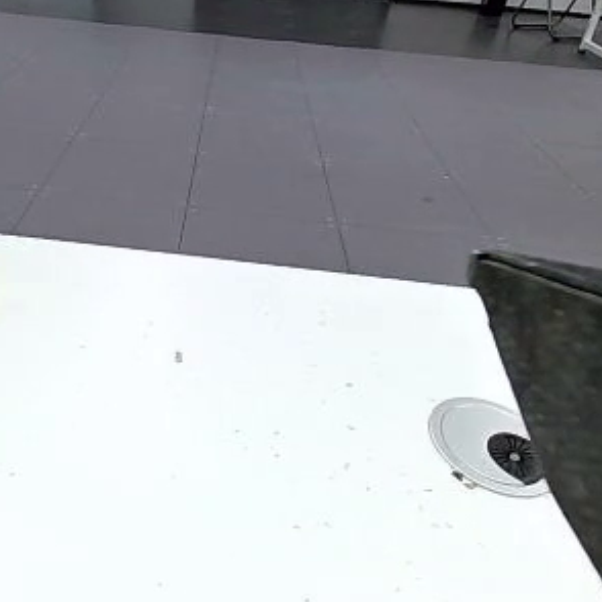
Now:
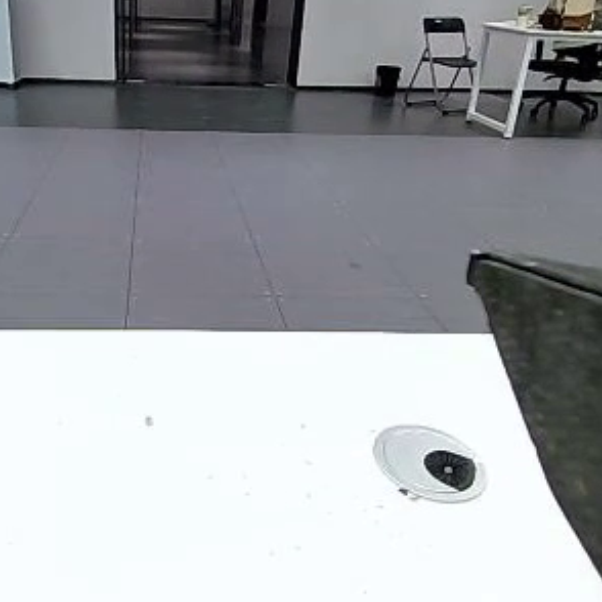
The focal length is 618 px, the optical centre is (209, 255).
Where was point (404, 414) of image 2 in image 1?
[468, 385]
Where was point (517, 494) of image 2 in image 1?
hidden
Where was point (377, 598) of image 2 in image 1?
[412, 599]
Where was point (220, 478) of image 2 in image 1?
[250, 432]
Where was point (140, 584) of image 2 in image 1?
[147, 542]
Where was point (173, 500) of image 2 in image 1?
[195, 451]
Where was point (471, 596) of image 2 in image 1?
out of view
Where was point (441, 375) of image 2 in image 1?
hidden
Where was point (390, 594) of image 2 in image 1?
[427, 596]
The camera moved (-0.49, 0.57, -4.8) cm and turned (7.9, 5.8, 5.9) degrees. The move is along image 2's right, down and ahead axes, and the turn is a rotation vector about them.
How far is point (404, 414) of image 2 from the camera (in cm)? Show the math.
In image 1: (468, 385)
Lens distortion: small
Corrected for the turn = (468, 385) rotated by (-7.9, -5.8, -5.9) degrees = (421, 446)
Parallax in y = 446 - 414 = 32 px
Pixels from centre = 446 - 255 = 191 px
Depth = (focal length · move down - pixels from centre · move ahead) / parallax = (618 · 0.57 - 191 · (-4.8)) / 32 = (352.26 - (-916.8)) / 32 = 1269.06 / 32 = 39.7 cm
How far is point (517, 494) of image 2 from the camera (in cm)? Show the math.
In image 1: hidden, so can't triangulate
Estimated depth ≈ 33.9 cm
